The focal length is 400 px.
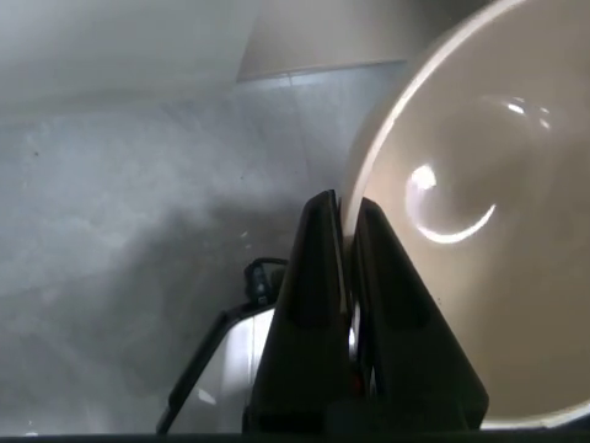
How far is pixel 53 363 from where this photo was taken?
0.633 metres

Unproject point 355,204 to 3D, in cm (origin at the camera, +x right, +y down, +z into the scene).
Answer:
(1.5, -0.4, 9.8)

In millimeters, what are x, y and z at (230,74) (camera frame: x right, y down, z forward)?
(-80, -184, 507)

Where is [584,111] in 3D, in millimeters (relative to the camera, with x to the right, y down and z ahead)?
(108, -41, 143)

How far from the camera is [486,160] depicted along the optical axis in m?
0.155

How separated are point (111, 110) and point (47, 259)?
0.249m

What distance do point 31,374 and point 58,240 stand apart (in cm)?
21.1

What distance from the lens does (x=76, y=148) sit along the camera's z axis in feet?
2.062

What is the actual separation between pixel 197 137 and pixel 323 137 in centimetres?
21.9

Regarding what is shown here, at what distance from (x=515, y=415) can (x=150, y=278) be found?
2.012ft

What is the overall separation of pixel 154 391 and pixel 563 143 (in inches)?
27.51

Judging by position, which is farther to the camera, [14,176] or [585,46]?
[14,176]

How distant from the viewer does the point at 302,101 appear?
0.710m

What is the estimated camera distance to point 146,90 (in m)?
0.495

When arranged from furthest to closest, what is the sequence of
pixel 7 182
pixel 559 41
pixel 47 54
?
1. pixel 7 182
2. pixel 47 54
3. pixel 559 41

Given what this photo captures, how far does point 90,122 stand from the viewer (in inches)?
24.92

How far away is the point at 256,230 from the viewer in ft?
2.301

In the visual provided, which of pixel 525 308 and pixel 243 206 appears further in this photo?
pixel 243 206

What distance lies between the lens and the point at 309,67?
1.914 ft

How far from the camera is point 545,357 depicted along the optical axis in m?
0.147

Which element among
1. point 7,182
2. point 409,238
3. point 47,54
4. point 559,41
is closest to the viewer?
point 559,41

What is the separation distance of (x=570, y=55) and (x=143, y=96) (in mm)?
487
